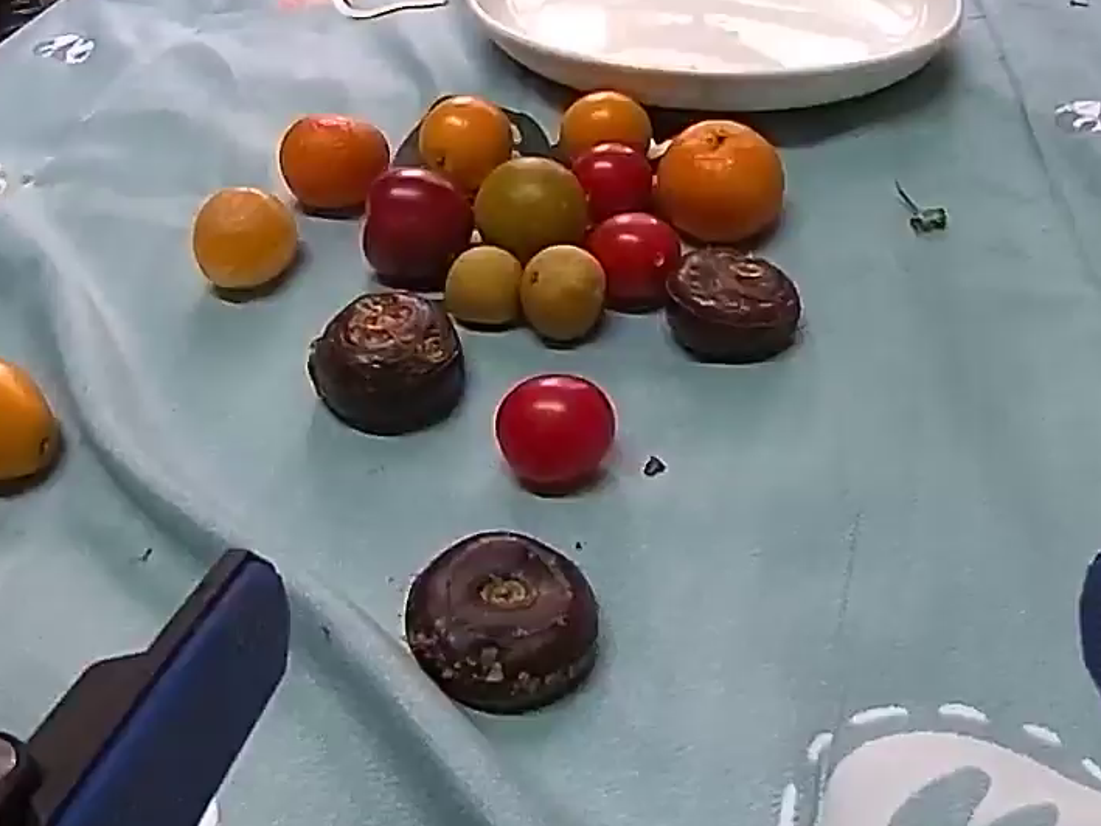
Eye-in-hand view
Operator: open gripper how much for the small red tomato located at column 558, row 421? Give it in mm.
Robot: About 31 millimeters, judging by the image.
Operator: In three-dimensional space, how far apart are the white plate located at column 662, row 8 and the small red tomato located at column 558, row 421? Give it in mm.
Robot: I get 335 millimeters.
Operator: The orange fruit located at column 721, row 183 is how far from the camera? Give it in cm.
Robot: It's 32.8 centimeters away.
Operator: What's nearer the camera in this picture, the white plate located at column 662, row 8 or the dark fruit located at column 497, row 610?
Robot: The dark fruit, it seems.
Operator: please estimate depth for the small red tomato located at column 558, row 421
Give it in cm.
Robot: 24.1 centimeters, roughly.
